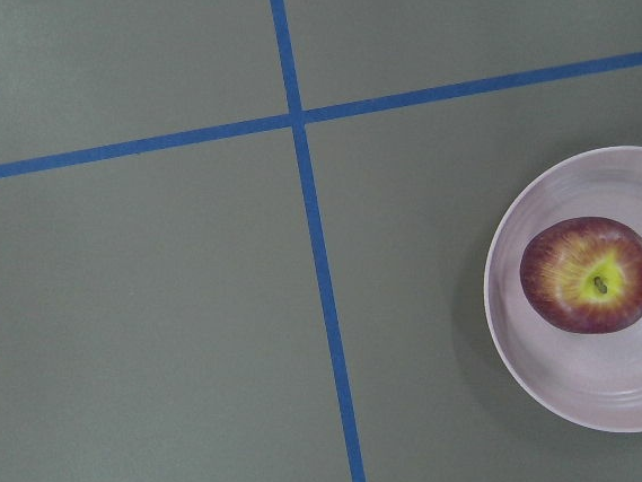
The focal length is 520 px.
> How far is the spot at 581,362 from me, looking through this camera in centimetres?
38.8
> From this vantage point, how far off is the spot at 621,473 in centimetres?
39.4
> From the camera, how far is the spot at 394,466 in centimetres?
40.1
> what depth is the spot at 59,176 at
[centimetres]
40.8
